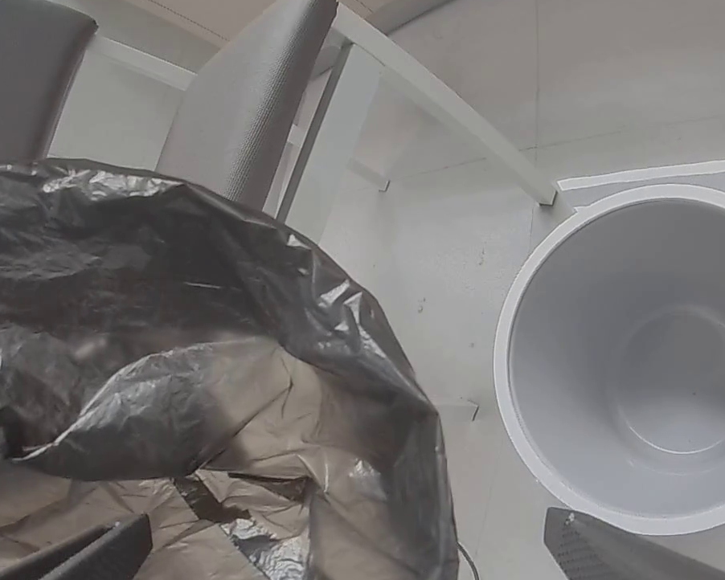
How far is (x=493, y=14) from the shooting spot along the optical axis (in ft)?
2.468

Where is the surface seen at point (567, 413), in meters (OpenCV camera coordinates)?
(0.190, 0.111, 0.352)

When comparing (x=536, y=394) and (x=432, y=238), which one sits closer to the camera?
(x=536, y=394)

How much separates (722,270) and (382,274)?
1.894ft

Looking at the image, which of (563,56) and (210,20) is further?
(210,20)

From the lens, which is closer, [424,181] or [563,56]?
[563,56]

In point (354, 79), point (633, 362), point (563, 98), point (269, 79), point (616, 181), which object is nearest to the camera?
point (269, 79)

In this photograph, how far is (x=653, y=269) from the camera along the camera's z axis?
33.6 centimetres

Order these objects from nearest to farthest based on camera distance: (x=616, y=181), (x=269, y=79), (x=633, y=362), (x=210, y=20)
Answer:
(x=269, y=79) < (x=633, y=362) < (x=616, y=181) < (x=210, y=20)

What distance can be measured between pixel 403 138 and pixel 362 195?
0.498 feet

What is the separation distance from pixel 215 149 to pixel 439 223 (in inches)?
19.06

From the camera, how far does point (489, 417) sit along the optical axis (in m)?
0.565

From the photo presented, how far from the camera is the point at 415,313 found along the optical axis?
2.357 ft

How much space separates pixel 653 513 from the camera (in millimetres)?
207

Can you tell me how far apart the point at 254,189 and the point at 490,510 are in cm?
51.0

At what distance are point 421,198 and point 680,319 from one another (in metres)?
0.493

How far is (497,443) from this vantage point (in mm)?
544

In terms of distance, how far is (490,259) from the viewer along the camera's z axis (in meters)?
0.634

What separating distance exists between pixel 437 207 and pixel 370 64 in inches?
16.56

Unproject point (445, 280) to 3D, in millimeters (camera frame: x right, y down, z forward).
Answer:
(139, -16, 689)

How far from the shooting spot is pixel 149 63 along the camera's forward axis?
1.701 feet

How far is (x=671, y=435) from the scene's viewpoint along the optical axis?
1.259 feet

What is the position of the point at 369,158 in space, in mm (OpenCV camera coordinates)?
(17, -302, 936)
